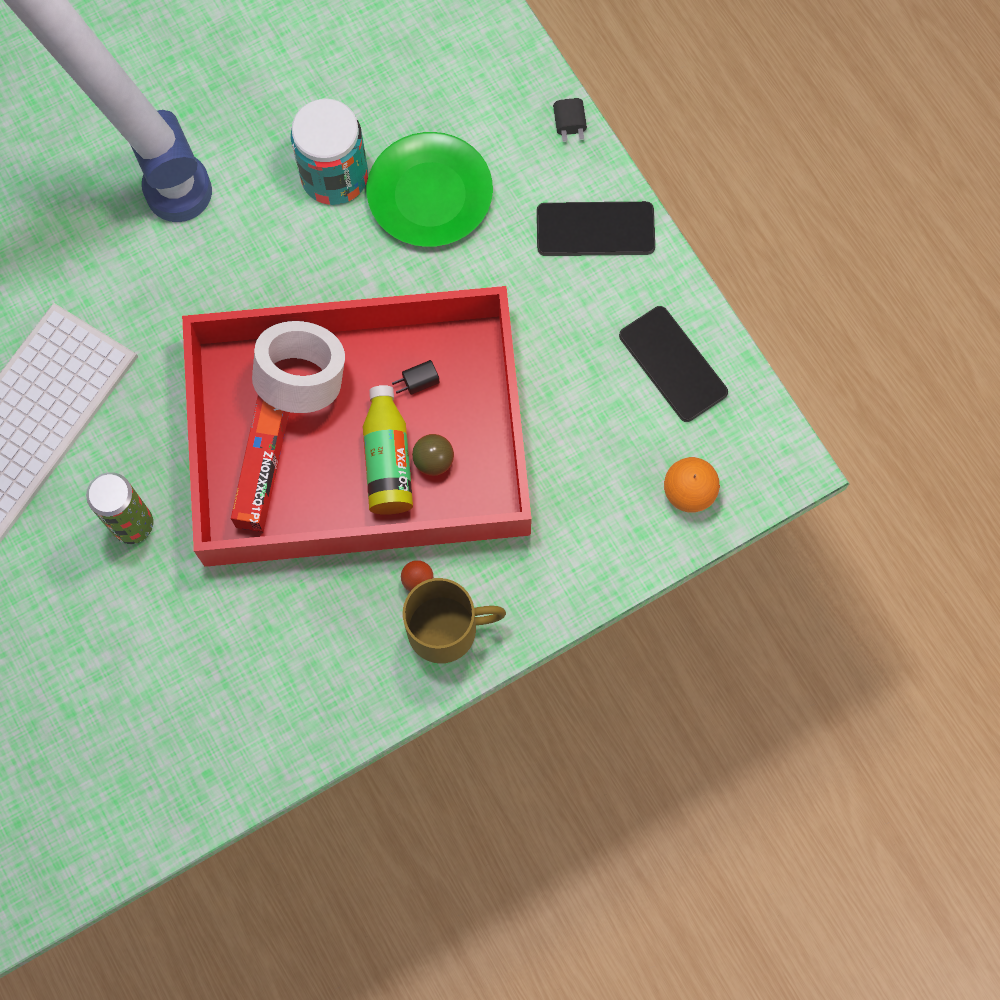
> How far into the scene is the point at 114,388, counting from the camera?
2.16 m
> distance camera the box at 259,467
2.08 m
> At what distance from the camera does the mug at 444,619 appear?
2.07 m
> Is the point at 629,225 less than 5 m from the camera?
yes
